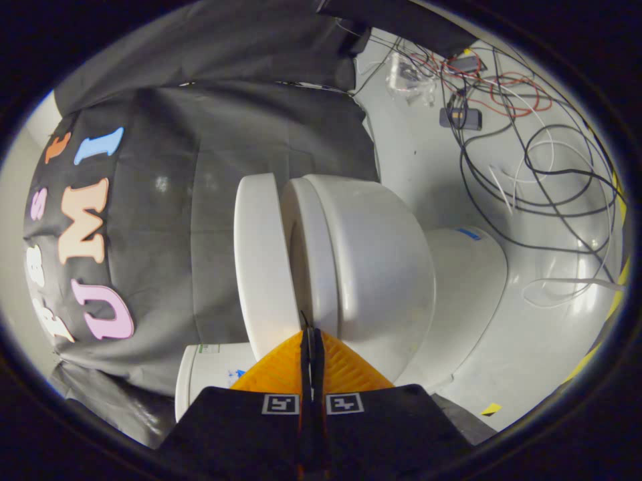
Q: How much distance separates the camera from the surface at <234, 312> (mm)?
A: 655
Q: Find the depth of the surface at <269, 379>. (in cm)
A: 8.2
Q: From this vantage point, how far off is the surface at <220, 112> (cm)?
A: 61.9
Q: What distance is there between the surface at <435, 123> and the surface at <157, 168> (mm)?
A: 861
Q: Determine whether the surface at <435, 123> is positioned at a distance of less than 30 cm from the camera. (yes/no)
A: No
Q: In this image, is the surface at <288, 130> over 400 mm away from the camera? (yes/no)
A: Yes
